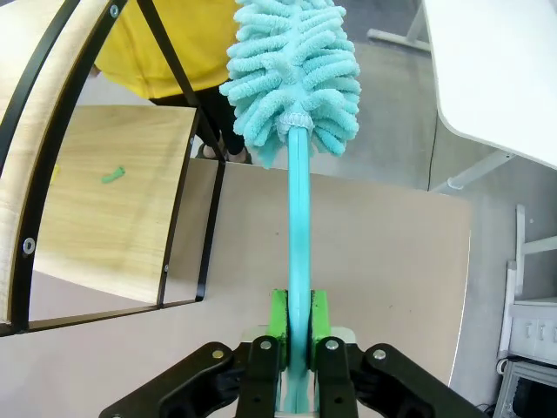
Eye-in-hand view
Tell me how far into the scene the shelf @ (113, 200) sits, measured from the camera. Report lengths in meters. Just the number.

0.287

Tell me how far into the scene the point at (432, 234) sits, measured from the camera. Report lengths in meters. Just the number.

0.439

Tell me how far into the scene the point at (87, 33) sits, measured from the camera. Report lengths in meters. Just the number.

0.118

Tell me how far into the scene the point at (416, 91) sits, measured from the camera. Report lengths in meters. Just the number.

1.437

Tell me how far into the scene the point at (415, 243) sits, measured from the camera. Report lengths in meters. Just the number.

0.437

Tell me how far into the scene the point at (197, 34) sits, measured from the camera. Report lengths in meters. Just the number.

0.475

